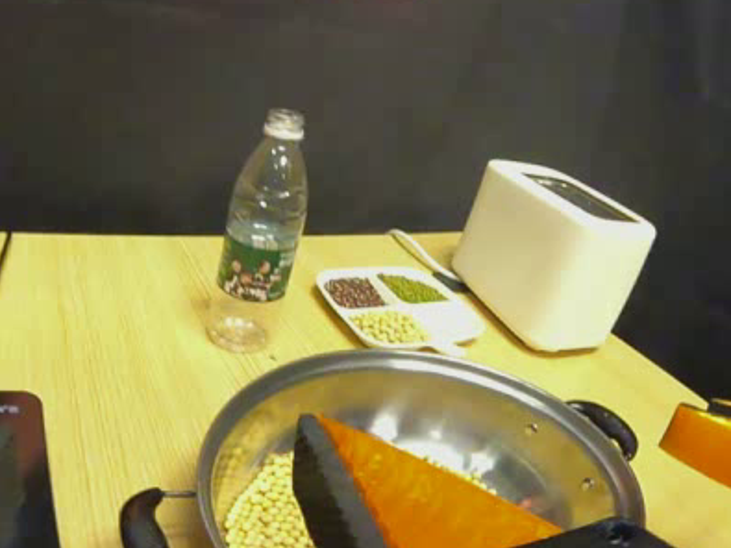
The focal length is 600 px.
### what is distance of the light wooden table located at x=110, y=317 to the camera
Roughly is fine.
roughly 50 cm

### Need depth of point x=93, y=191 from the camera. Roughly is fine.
roughly 62 cm

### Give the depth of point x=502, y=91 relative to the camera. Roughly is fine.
roughly 76 cm

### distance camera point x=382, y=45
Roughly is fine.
roughly 67 cm

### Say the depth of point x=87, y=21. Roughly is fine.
roughly 51 cm

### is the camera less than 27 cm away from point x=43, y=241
no

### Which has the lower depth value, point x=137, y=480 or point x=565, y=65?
point x=137, y=480

